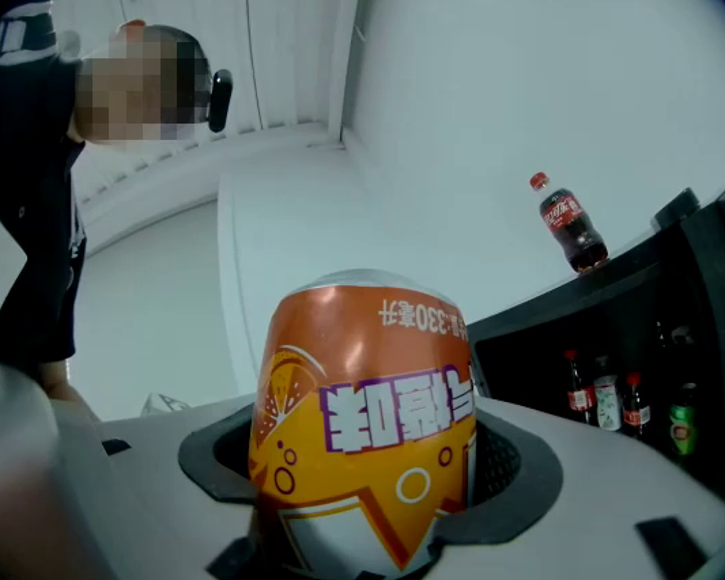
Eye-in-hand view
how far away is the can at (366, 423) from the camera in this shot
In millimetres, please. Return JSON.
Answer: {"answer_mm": 61}
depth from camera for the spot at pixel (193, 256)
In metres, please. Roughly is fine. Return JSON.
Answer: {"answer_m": 1.11}
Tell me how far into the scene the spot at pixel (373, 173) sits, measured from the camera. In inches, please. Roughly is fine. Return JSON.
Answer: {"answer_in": 50}
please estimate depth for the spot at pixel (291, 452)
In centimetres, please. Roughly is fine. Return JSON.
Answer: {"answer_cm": 6}
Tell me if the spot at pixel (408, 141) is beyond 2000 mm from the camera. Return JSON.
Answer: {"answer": false}
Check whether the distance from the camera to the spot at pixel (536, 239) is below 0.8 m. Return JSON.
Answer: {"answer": true}
